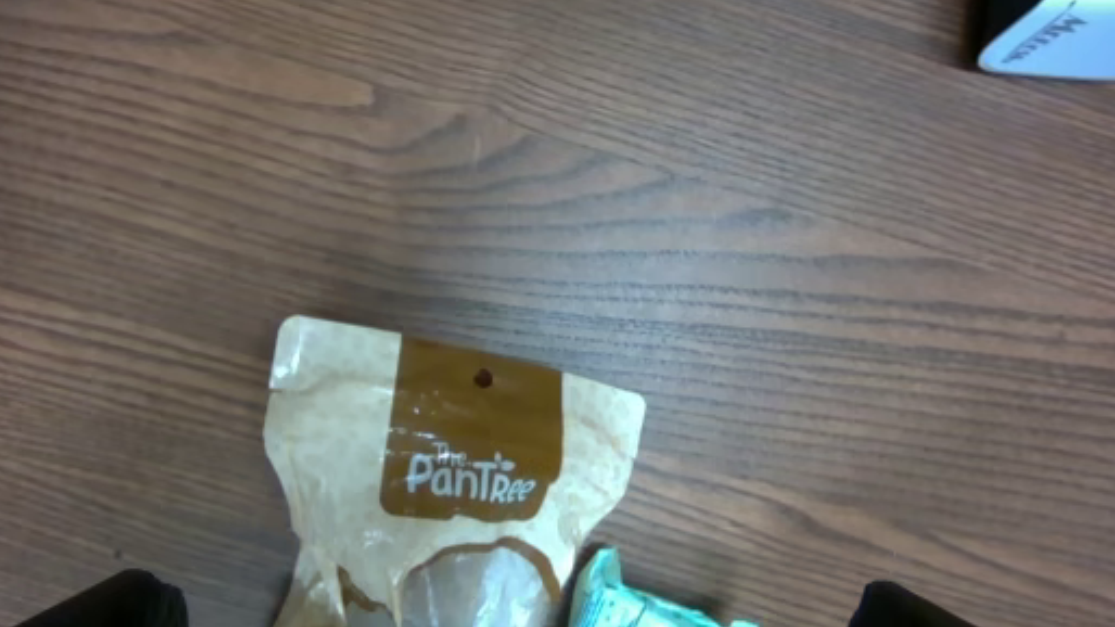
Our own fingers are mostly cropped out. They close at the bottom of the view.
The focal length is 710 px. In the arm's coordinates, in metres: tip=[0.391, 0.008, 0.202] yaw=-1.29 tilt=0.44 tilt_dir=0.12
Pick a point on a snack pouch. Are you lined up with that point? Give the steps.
Snack pouch: at (452, 450)
Spot straight below the gripper: (474, 449)
Offset right in the image ≈ -0.008 m
Offset up in the image ≈ 0.000 m
Image right, in the arm's axes = (cos(yaw), sin(yaw)) = (cos(-1.29), sin(-1.29)) = (0.277, -0.961)
Image up, in the arm's axes = (-sin(yaw), cos(yaw)) = (0.961, 0.277)
Move = offset right × image right + offset up × image up = -0.008 × (0.277, -0.961) + 0.000 × (0.961, 0.277) = (-0.002, 0.008) m
New position = tip + move = (0.391, 0.008) + (-0.002, 0.008) = (0.389, 0.016) m
Distance to move = √((-0.002)² + 0.008²) = 0.008 m
Lined up (within 0.02 m)? 0.008 < 0.02, so yes
